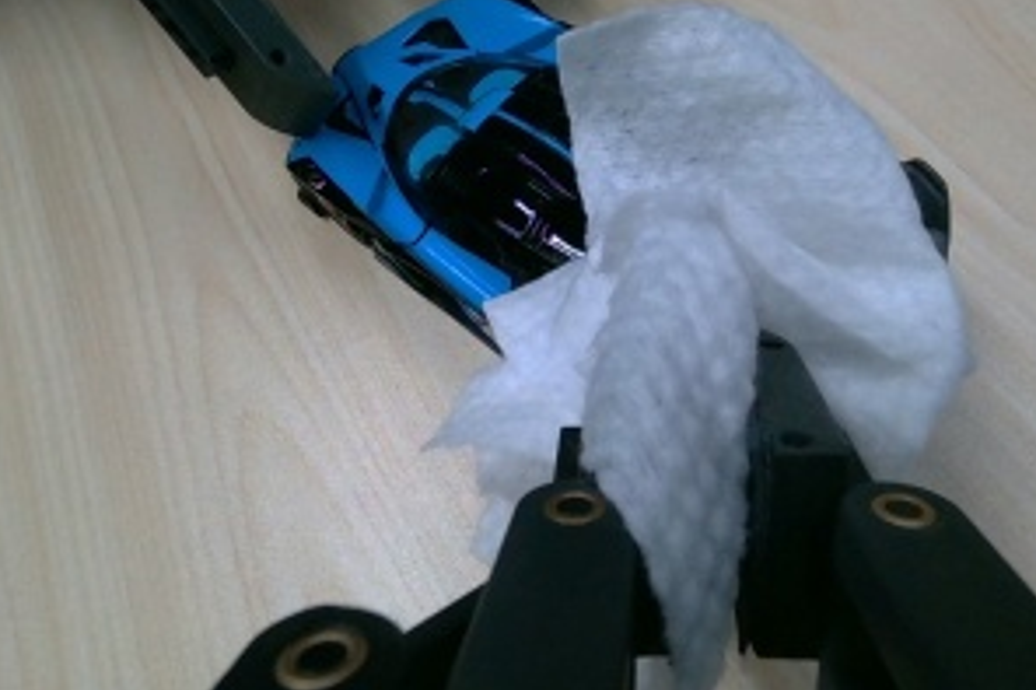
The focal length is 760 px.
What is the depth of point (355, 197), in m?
0.159
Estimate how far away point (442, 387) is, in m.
0.161
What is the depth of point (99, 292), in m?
0.186
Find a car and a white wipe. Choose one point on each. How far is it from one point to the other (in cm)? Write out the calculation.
Car: at (432, 162), depth ~ 15.5 cm
White wipe: at (757, 232), depth ~ 9.6 cm
Offset in the image plane ~ 6.0 cm
Depth offset = 15.5 - 9.6 = 5.9 cm
Total distance = sqrt(offset in the image plane**2 + depth offset**2) = sqrt(6.0**2 + 5.9**2) = 8.4 cm
